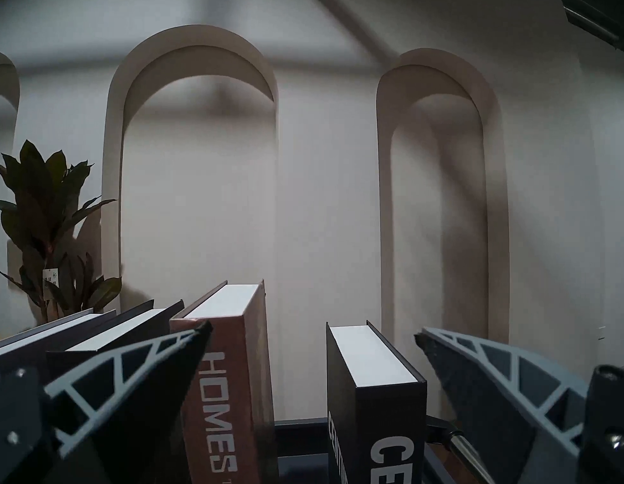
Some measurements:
The estimated depth of the black CENTURY book at [375, 431] from the camera is 0.18 meters.
The leafy plant at [43, 222] has a depth from the camera of 1.09 meters.
From the look of it, the white wall at [318, 178] is 1.48 meters from the camera.
From the black CENTURY book at [375, 431] to the leafy plant at [43, 222] it is 1.43 meters.
Seen from the camera, pixel [430, 168] lies at a depth of 1.79 meters.
The extra depth of pixel [245, 158] over the grey book at [31, 342] is 1.41 meters.
